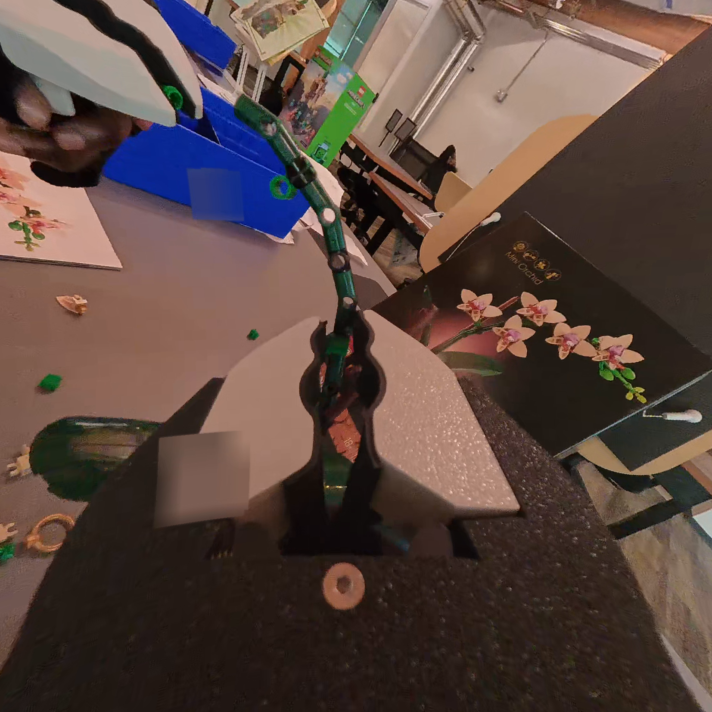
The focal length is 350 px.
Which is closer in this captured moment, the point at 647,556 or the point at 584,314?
the point at 584,314

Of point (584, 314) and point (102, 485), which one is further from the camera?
point (584, 314)

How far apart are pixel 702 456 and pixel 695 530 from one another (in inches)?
115.47

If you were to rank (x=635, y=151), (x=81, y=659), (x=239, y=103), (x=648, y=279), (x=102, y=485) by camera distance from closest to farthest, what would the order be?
(x=81, y=659) < (x=102, y=485) < (x=239, y=103) < (x=648, y=279) < (x=635, y=151)

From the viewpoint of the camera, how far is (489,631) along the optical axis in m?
0.047

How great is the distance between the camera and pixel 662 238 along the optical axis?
31.8 centimetres

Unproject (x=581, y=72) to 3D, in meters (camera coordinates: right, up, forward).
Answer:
(2.667, 3.387, 4.120)

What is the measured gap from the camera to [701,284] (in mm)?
297

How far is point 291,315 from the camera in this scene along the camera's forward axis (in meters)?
0.458

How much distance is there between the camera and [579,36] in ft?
13.231

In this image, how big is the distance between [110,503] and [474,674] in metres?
0.063

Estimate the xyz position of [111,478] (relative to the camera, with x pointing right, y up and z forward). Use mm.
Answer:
(-48, -24, 67)

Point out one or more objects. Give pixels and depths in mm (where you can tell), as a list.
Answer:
- black orchid set box (559,336): 274 mm
- curved dark green lego stem (337,237): 124 mm
- blue bin (200,166)
- grey table (183,291): 362 mm
- bright green ring (280,187)

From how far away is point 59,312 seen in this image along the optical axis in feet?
0.855

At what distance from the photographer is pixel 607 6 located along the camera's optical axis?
140.58 inches

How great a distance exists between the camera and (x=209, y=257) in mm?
433

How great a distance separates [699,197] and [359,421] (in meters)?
0.357

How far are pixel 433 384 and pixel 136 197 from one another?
0.490 meters
